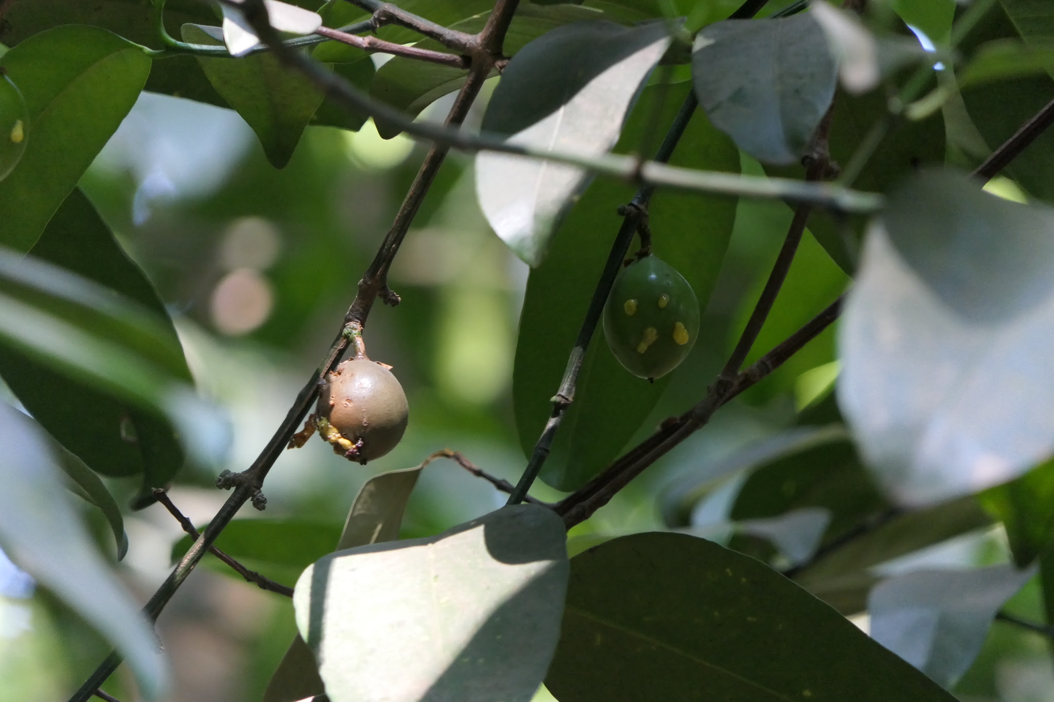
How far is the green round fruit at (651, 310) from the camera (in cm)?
114.8
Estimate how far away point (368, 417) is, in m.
1.15
